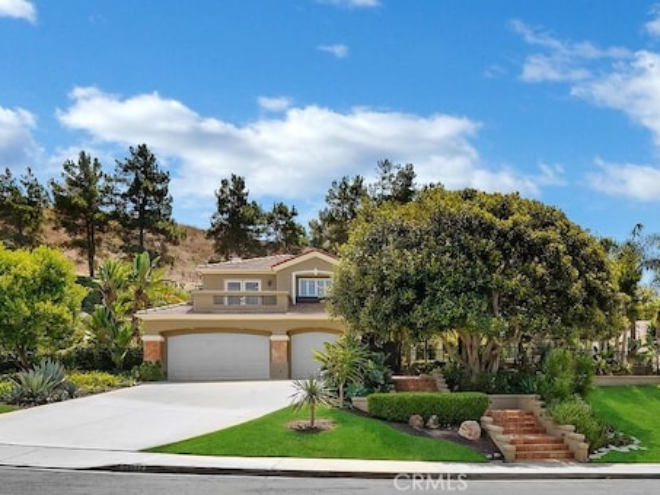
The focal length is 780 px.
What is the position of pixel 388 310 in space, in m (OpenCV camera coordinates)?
(2.01, 2.19, 27.01)

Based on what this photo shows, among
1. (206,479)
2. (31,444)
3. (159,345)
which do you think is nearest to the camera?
(206,479)

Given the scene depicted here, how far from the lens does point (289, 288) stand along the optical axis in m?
42.4

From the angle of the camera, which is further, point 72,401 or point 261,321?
point 261,321

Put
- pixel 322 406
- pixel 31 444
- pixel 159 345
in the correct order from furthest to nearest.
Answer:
pixel 159 345, pixel 322 406, pixel 31 444

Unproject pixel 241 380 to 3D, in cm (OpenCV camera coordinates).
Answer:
(-435, 652, 3821)

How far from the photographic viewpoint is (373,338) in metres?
33.4

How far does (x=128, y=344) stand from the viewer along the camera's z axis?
39909 millimetres

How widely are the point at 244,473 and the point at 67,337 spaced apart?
20335mm

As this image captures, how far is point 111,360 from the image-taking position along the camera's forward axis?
130 feet

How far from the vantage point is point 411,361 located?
121ft

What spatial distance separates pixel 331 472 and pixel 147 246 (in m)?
56.6

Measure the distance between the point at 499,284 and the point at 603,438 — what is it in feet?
19.6

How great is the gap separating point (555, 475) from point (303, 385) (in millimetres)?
7665

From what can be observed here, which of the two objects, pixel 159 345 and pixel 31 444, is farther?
pixel 159 345

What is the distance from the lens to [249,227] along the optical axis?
68356mm

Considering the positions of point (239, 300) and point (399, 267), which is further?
point (239, 300)

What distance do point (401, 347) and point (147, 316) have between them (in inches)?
494

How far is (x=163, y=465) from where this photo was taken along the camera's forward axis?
19317 millimetres

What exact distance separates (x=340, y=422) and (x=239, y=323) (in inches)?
614

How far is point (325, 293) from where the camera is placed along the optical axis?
3153 cm

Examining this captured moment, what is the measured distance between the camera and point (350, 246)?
3002 cm

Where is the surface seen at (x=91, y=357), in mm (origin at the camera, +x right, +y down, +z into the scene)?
(-12042, 5544, 39342)
